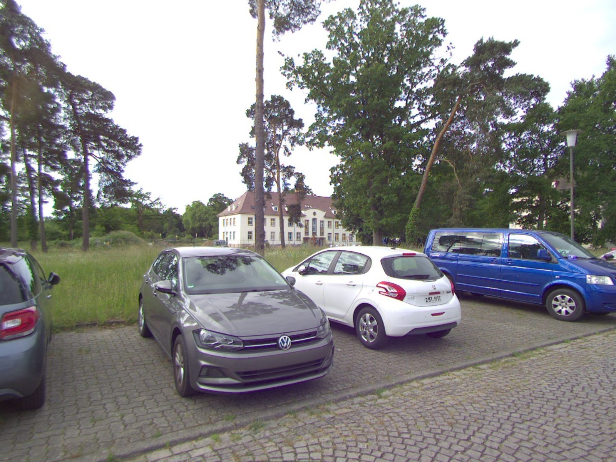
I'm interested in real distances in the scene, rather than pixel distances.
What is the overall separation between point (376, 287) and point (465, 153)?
120 feet

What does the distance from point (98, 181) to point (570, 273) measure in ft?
153

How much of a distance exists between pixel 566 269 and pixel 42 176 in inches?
2031

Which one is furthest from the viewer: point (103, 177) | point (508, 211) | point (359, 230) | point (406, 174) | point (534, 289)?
point (359, 230)

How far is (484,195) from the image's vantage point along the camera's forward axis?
63005mm

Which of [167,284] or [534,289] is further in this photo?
[534,289]

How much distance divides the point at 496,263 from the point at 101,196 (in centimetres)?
4449

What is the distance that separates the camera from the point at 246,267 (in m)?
5.86

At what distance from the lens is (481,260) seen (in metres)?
9.86

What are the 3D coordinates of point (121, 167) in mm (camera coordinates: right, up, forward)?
(-22164, 7271, 44163)

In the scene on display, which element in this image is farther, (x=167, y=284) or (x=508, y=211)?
(x=508, y=211)

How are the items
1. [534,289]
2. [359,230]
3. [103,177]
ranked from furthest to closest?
1. [359,230]
2. [103,177]
3. [534,289]

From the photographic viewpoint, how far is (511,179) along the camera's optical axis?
48.7 metres

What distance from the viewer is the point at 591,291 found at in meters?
7.98

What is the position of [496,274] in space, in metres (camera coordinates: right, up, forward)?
(4.63, -1.03, 9.56)

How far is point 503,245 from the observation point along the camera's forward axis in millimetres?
9485

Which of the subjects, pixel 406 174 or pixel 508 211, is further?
pixel 508 211

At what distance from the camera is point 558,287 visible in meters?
8.48

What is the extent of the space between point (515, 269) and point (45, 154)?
47.8 meters

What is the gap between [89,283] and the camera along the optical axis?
913 centimetres

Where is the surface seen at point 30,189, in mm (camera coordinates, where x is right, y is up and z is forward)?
(-31779, 4509, 42072)

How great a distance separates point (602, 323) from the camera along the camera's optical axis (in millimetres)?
7817

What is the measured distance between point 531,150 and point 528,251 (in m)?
40.9
